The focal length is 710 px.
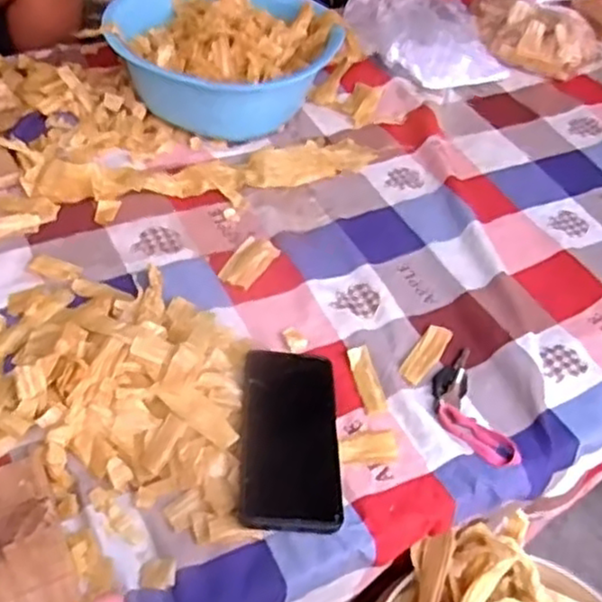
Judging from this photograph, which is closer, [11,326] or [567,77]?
[11,326]

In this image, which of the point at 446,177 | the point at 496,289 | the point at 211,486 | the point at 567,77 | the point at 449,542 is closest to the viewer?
the point at 211,486

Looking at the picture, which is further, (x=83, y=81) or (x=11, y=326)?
(x=83, y=81)

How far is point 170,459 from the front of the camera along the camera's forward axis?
546mm

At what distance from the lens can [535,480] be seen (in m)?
0.589

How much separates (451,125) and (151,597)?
0.658 metres

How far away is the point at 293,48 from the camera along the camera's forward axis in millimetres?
834

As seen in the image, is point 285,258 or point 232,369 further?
point 285,258

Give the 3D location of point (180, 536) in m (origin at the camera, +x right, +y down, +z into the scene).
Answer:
(-0.087, 0.171, 0.515)

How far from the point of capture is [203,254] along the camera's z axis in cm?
71.3

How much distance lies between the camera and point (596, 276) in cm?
73.0

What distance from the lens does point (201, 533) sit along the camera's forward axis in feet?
1.673

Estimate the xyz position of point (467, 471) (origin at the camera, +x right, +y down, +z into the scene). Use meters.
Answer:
(0.132, 0.136, 0.570)

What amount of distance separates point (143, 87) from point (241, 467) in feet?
1.634

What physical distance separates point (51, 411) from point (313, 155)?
421 millimetres

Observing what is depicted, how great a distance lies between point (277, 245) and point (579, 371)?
309 mm

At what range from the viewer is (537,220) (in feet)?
2.569

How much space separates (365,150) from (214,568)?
1.715 ft

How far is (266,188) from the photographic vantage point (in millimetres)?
779

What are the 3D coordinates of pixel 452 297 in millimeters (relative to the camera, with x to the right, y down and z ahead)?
(149, -3, 701)

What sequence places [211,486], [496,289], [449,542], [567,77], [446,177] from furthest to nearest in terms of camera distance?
[567,77] > [446,177] > [496,289] > [449,542] > [211,486]

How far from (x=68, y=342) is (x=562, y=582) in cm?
50.4

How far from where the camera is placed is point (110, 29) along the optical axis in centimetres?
77.4
